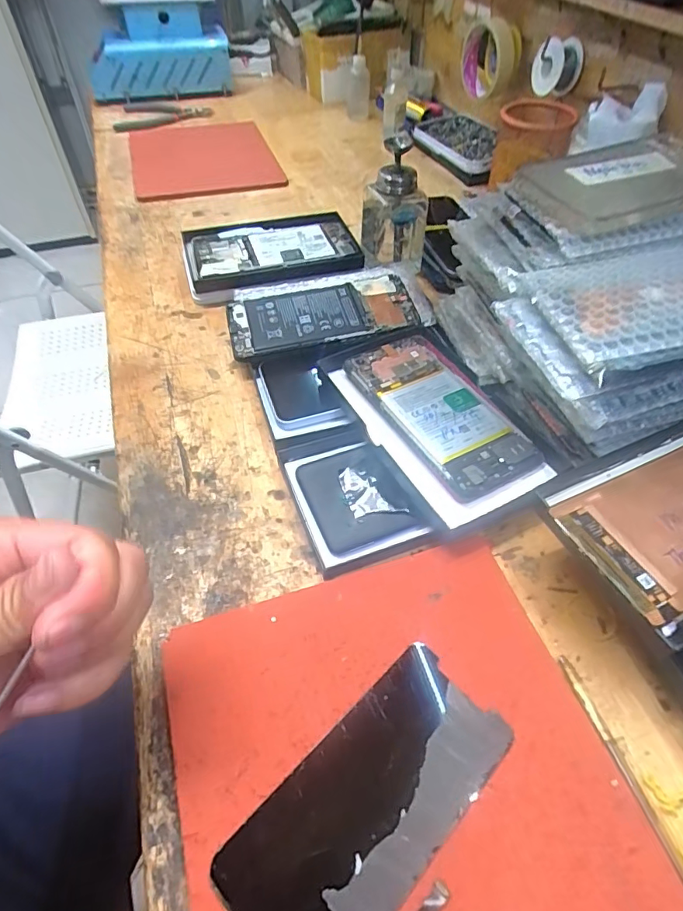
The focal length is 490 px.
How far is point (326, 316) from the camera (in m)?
0.43
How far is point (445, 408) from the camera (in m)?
0.36
